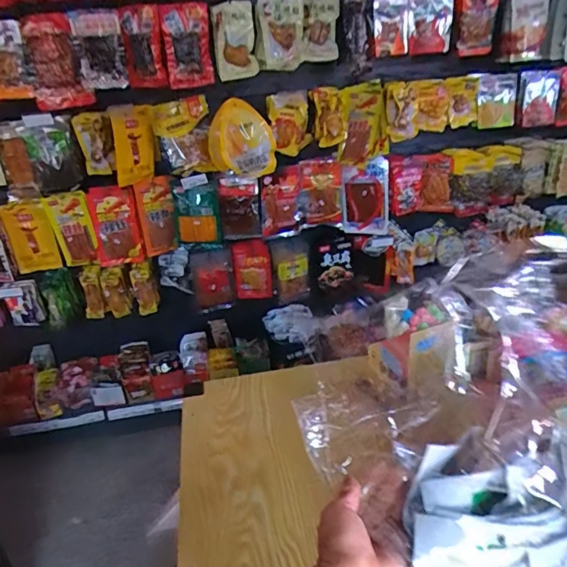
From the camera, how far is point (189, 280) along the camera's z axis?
1.952 metres

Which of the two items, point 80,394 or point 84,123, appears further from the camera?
point 80,394

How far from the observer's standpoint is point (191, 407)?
930 mm

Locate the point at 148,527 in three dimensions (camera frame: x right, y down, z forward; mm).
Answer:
(-283, 513, 999)

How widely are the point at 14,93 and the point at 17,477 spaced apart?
135.3 centimetres

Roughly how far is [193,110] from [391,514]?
154.2 centimetres

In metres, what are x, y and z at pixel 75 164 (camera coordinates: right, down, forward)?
(-0.728, -0.416, 1.662)

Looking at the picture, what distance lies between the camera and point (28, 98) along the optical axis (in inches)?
61.92

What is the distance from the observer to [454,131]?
1.887m

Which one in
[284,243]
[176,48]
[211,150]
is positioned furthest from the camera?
[284,243]

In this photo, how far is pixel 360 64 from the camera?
1.648 metres

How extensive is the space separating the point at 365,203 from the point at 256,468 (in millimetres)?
1315

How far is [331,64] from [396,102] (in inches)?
11.08

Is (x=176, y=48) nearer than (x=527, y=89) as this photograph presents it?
Yes

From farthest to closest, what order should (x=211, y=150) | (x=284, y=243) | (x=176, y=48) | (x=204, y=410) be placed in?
(x=284, y=243), (x=211, y=150), (x=176, y=48), (x=204, y=410)

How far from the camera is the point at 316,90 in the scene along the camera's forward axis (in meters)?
1.749

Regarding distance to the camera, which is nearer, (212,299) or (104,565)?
(104,565)

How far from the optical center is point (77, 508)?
5.471 ft

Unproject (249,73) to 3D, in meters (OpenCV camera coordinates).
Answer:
(-0.116, -0.710, 1.604)

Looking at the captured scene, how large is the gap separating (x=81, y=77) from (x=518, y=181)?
1.728 m

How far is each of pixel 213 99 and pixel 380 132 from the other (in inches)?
24.35

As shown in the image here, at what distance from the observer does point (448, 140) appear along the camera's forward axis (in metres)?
1.904

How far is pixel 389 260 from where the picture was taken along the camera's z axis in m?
2.036
